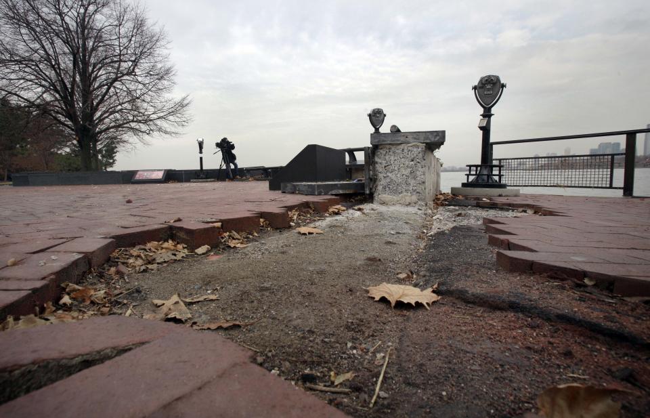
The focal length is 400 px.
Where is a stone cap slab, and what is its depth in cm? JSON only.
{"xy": [410, 138], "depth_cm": 377.2}
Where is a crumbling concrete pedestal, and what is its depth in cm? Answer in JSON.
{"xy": [406, 166], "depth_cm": 379.5}
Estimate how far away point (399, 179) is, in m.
3.827
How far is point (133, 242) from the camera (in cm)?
232.8
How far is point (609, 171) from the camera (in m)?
5.613
